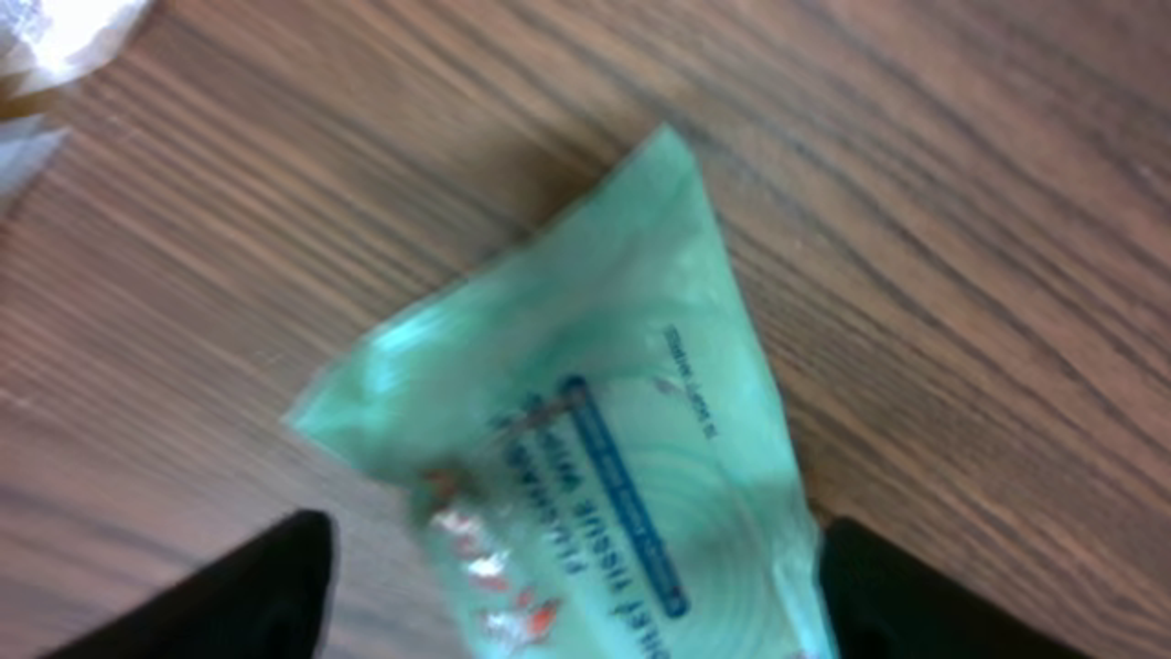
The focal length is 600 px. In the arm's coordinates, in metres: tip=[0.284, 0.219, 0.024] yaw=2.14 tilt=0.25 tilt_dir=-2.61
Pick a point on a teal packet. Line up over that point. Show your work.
Teal packet: pixel (558, 399)
Spot straight below the gripper: (578, 471)
Gap right in the image ≈ -0.003 m
Gap up in the image ≈ 0.015 m
Image right, in the arm's axes = (cos(yaw), sin(yaw)) = (cos(2.14), sin(2.14)) = (-0.539, 0.842)
Image up, in the arm's axes = (-sin(yaw), cos(yaw)) = (-0.842, -0.539)
Move = gap right × image right + gap up × image up = -0.003 × (-0.539, 0.842) + 0.015 × (-0.842, -0.539) = (-0.011, -0.011) m
Target = tip + move = (0.284, 0.219) + (-0.011, -0.011) = (0.273, 0.208) m
Length of the move = √((-0.011)² + (-0.011)²) = 0.016 m
Lined up before moving (within 0.02 m)? 0.016 < 0.02, so yes
